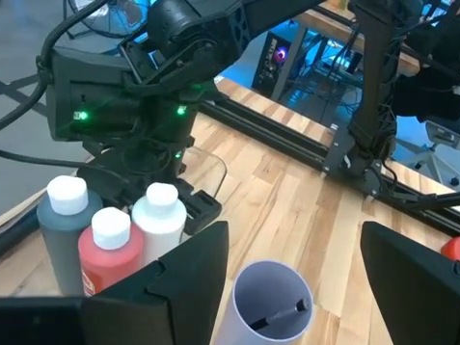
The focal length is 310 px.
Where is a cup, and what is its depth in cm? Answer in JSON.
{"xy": [271, 299], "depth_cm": 32.6}
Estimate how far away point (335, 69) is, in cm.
270.1
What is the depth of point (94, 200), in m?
0.278
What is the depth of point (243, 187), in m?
0.554
